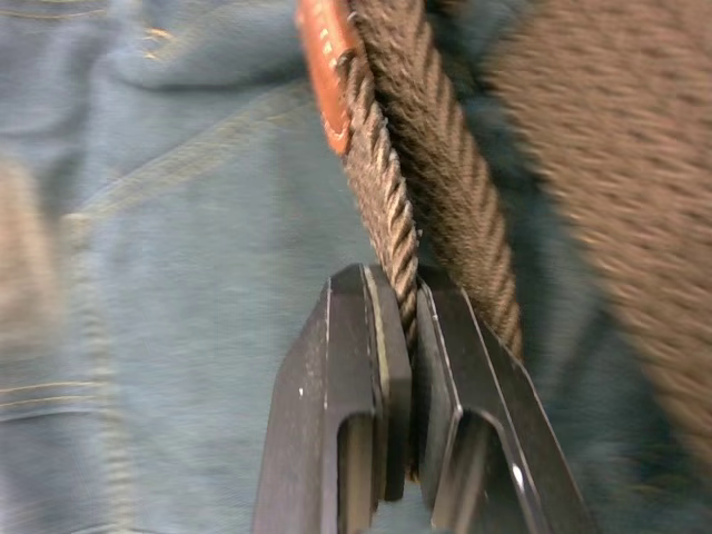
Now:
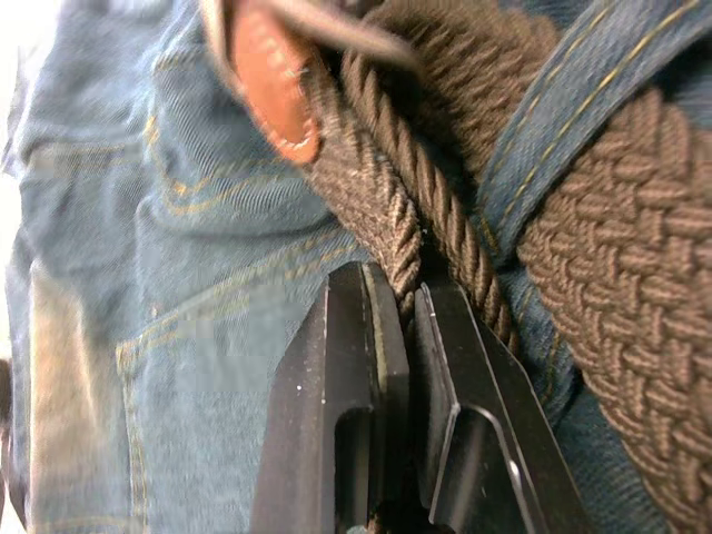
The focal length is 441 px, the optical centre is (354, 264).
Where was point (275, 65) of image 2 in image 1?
moved
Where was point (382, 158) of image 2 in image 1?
moved
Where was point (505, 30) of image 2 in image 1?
out of view
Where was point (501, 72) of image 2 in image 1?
out of view
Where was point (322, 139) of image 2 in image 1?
moved
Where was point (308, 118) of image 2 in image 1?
moved
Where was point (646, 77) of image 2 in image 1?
out of view
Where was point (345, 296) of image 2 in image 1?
on the gripper
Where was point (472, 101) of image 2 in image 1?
out of view
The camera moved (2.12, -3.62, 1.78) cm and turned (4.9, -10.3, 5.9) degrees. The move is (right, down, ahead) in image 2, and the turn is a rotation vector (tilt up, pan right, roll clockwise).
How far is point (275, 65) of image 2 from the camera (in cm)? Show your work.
In image 1: it moved, so can't triangulate
Depth by eye ≈ 7.9 cm
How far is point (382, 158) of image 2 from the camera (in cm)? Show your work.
In image 1: it moved, so can't triangulate
Depth by eye ≈ 7.9 cm
